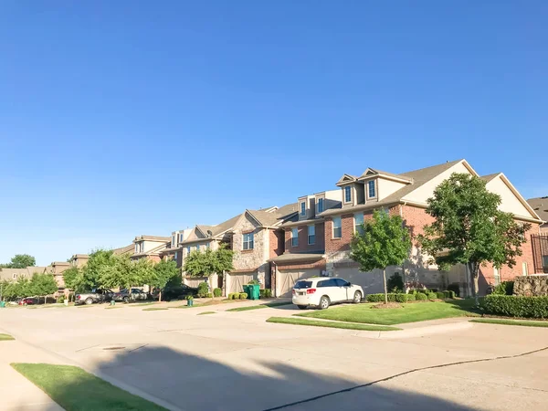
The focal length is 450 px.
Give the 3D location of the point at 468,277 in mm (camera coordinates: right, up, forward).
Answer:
(11707, -4325, 27234)

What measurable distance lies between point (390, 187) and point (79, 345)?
2195 centimetres

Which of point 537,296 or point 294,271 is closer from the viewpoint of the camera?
point 537,296

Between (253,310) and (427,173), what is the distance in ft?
52.7

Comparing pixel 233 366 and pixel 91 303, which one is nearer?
pixel 233 366

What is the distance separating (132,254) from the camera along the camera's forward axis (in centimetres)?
6162

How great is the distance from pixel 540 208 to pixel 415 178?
2212cm

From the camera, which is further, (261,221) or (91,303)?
(91,303)

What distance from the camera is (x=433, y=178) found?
99.8 ft

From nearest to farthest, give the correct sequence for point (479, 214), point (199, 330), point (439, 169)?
point (199, 330), point (479, 214), point (439, 169)

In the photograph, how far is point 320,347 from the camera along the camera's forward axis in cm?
1245

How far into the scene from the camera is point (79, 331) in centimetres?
1881

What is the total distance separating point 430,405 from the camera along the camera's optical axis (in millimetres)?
6652

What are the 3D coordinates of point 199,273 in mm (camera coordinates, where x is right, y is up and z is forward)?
(-6317, -5774, 38312)

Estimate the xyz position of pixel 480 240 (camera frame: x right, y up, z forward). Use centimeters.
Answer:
(987, -168, 2153)

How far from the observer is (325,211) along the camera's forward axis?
3316 centimetres

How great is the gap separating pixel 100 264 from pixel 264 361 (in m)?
42.6

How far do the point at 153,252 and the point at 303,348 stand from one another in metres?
49.2

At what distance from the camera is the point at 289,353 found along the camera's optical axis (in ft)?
37.5

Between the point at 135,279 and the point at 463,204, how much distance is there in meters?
30.6

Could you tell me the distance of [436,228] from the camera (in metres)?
23.9

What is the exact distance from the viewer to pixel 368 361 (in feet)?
33.8

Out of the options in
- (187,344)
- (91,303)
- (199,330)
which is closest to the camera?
(187,344)
